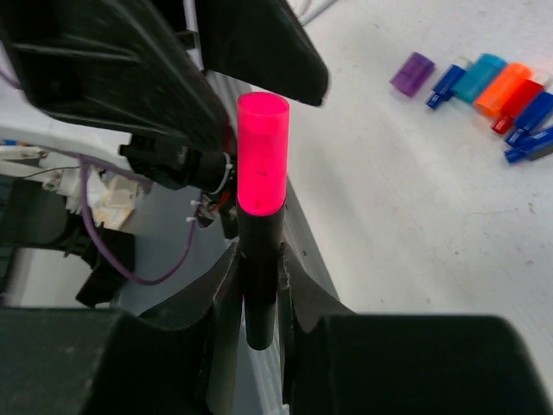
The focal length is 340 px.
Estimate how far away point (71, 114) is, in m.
0.124
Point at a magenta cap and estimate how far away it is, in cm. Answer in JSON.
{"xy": [263, 111], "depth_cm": 9.3}
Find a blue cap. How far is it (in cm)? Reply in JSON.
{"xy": [488, 67], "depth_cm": 23.0}
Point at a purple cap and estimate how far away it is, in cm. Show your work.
Location: (417, 68)
Endpoints: (403, 66), (424, 82)
Span in pixels = sqrt((424 - 403)^2 + (82 - 66)^2) = 26 px
True span ≈ 2.3 cm
Distance from the camera = focal length * true span / span in pixels = 340 * 2.3 / 26 = 30.1 cm
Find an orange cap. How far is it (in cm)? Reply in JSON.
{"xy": [515, 73], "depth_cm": 21.1}
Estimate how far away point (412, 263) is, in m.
0.253
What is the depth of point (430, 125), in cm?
27.0
